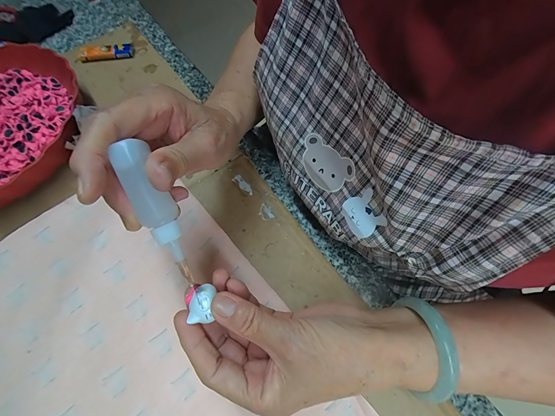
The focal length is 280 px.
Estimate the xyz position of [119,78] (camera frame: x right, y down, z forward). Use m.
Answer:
(-0.229, -0.187, 0.412)

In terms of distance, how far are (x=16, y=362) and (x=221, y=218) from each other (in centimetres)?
22.3

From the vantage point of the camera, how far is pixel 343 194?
227mm

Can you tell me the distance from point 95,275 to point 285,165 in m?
0.221

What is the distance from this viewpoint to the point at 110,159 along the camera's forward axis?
15.2 cm

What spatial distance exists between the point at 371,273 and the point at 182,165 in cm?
20.8

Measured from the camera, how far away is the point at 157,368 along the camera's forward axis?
0.250m

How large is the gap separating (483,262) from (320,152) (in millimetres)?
132

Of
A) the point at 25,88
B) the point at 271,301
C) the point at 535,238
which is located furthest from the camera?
the point at 25,88

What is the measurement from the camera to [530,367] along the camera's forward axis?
182 millimetres

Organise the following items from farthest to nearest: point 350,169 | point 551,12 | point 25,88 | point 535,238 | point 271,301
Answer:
point 25,88
point 271,301
point 350,169
point 535,238
point 551,12

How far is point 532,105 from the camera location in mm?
130

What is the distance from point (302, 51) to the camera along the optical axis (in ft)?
0.697

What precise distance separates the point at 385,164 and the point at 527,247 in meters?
0.083

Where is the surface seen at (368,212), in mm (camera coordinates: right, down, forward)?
(68, 4, 213)

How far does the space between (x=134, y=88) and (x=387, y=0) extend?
1.210ft

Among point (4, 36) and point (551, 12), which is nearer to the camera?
point (551, 12)

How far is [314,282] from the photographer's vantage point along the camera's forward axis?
0.903 feet

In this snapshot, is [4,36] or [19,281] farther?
[4,36]

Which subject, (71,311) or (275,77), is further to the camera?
(71,311)

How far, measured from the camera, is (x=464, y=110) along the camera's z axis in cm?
15.0

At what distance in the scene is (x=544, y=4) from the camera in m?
0.117

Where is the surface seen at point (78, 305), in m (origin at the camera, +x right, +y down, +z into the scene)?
(-0.192, 0.094, 0.276)
